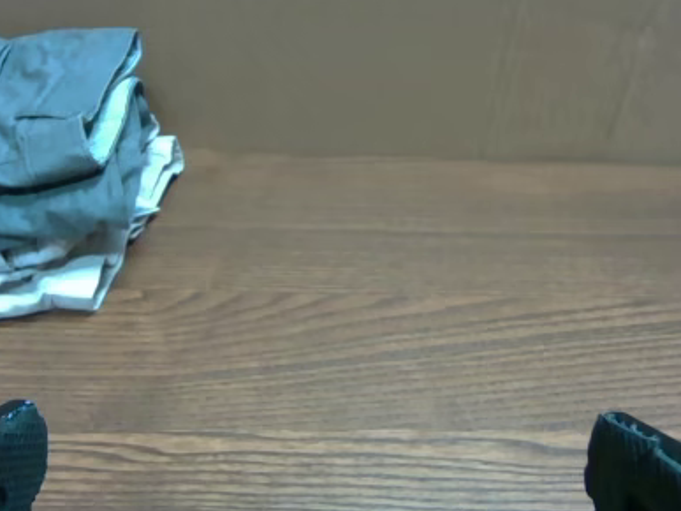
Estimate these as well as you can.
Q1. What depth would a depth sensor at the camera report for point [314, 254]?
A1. The depth is 44.9 cm.

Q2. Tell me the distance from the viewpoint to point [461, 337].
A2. Looks like 37.9 cm.

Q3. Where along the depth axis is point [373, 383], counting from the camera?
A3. About 33.8 cm.

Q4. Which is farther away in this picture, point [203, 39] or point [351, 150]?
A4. Point [351, 150] sits farther back.

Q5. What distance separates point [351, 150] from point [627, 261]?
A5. It's about 28.9 cm.

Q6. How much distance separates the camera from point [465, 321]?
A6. About 39.3 cm from the camera.

